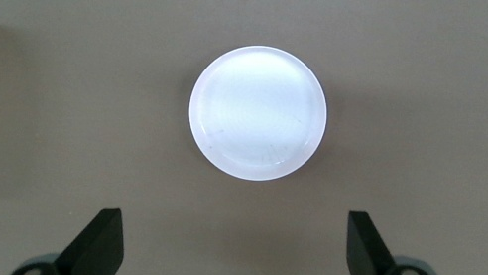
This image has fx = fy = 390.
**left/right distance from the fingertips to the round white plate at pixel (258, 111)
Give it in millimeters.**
6 millimetres to the right

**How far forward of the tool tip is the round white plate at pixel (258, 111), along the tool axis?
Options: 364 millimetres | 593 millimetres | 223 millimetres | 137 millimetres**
364 millimetres

